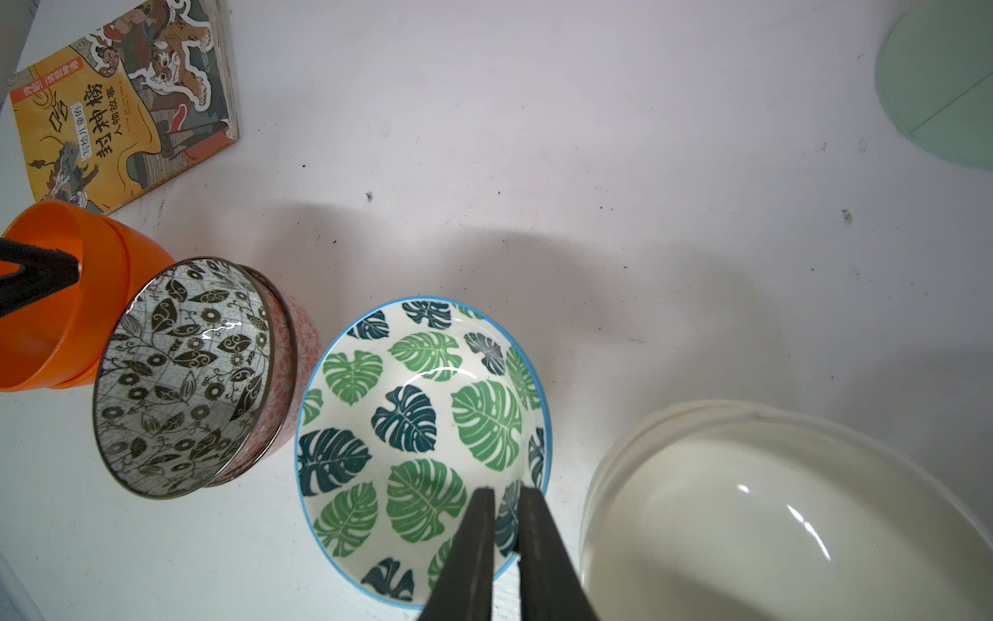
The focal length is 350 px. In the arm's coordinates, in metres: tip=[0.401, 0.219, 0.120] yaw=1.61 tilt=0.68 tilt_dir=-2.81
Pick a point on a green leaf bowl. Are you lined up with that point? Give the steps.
Green leaf bowl: at (425, 423)
Where the gripper would land if it went straight down: (530, 462)
Error right in the image ≈ -0.067 m
Error up in the image ≈ 0.008 m
Image right, in the arm's axes = (cos(yaw), sin(yaw)) = (cos(1.61), sin(1.61)) = (-0.039, 0.999)
Image up, in the arm's axes = (-sin(yaw), cos(yaw)) = (-0.999, -0.039)
Move = error right × image right + error up × image up = -0.067 × (-0.039, 0.999) + 0.008 × (-0.999, -0.039) = (-0.005, -0.067) m
New position = tip + move = (0.401, 0.219) + (-0.005, -0.067) = (0.396, 0.152) m
Length of the move = √((-0.005)² + (-0.067)²) = 0.067 m
Lined up (within 0.02 m)? 0.067 ≥ 0.02, so no
